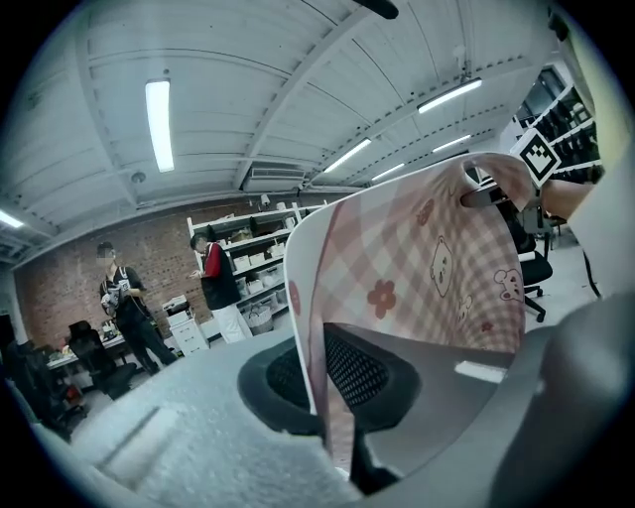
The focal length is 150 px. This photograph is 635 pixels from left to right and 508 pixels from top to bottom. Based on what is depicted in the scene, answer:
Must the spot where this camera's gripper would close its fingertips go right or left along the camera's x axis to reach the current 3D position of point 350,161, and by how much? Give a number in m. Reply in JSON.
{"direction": "right", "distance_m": 0.849}

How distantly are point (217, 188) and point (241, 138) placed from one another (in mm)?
1365

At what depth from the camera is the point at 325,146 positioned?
2.734 meters

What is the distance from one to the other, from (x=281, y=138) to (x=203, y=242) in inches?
78.92

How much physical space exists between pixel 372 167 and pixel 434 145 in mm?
2119

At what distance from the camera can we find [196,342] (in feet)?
5.250

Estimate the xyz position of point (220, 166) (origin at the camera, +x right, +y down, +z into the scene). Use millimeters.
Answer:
(-1742, -1475, 2158)

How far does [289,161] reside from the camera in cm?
266.0

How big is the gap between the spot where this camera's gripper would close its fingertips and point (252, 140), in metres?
2.639

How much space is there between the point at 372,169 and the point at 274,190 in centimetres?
323.9

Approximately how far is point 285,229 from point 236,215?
1095mm

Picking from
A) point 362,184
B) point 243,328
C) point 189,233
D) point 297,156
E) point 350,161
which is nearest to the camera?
point 243,328

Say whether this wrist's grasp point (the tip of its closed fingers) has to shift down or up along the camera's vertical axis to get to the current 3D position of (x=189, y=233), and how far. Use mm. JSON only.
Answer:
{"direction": "up", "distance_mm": 340}

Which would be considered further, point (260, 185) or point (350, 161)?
point (350, 161)

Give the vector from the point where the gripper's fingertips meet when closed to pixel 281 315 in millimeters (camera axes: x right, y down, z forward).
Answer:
(-692, 1123, 2399)

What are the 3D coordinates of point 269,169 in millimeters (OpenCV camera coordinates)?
(-951, -1530, 2566)

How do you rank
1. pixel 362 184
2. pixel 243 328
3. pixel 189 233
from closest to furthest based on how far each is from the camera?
pixel 243 328
pixel 189 233
pixel 362 184

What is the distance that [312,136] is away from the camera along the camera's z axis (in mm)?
2287

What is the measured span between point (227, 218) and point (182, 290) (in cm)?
149.3

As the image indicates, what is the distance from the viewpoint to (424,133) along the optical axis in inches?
108.68

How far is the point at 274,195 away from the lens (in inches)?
135.18

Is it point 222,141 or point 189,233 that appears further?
point 189,233

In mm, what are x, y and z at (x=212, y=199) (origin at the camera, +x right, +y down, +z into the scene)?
(-2093, -976, 2496)

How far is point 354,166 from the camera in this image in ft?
13.498

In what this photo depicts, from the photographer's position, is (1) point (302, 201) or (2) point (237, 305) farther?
(1) point (302, 201)

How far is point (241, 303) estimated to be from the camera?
7.154 ft

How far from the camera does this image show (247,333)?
1.610 m
